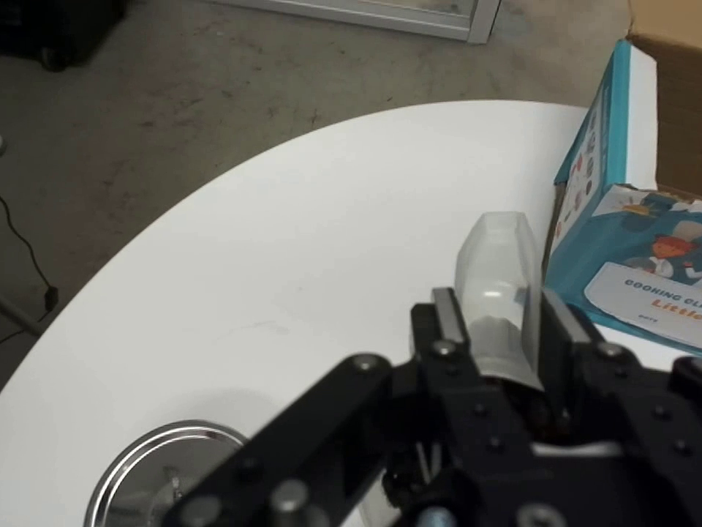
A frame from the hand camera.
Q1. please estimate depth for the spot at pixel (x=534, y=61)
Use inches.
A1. 66.8 in.

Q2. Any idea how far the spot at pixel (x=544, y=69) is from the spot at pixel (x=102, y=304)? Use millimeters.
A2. 1623 mm.

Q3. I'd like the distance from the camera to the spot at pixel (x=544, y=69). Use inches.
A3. 66.1 in.

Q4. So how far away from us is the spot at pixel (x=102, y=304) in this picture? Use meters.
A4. 0.436 m.

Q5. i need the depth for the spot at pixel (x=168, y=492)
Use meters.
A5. 0.305 m.

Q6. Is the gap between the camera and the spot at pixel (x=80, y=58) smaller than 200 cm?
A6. Yes.

